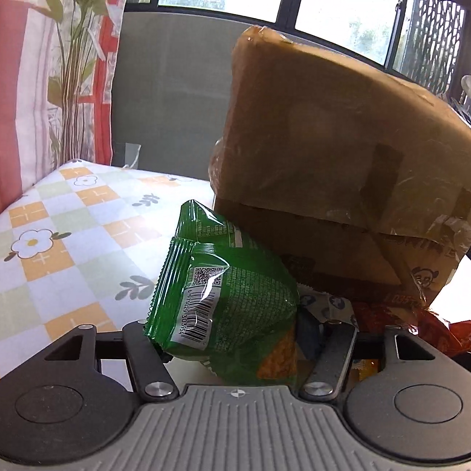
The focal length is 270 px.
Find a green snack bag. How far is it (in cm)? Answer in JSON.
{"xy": [223, 290], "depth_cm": 10.9}
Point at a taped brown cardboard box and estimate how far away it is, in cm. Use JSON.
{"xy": [346, 145], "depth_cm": 17.3}
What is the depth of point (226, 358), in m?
0.110
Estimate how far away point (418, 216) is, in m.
0.202
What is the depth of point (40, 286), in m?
0.200
